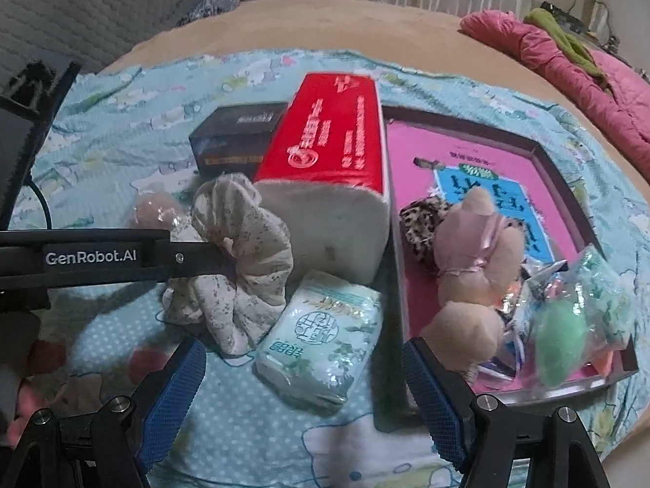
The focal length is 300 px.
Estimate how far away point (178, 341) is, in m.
0.184
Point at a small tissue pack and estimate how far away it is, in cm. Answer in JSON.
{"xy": [322, 346], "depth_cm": 16.2}
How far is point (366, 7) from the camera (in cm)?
99.5
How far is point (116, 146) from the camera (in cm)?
33.5
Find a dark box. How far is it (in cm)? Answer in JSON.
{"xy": [234, 140], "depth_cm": 22.8}
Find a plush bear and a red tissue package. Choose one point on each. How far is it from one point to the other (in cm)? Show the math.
Plush bear: pixel (474, 248), depth ~ 14.0 cm
Red tissue package: pixel (332, 140), depth ~ 17.1 cm
Gap across the image ~ 9.7 cm
Depth gap = 17.1 - 14.0 = 3.1 cm
Distance = sqrt(gap across the image**2 + depth gap**2) = sqrt(9.7**2 + 3.1**2) = 10.2 cm
